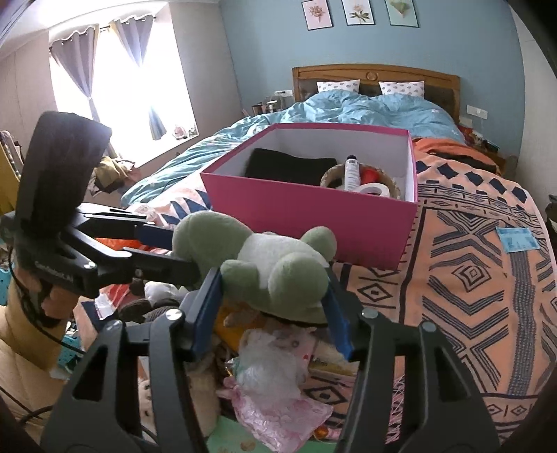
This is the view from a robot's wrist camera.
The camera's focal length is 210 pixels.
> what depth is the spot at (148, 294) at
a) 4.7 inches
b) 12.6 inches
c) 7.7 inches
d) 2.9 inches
c
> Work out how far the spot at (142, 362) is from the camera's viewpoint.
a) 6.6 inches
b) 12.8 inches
a
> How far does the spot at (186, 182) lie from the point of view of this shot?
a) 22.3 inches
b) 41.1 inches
a
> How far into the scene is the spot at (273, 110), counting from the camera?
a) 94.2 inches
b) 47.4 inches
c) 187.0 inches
a
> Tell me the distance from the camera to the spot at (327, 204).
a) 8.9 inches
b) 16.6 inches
a
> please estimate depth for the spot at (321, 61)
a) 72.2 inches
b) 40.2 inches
a
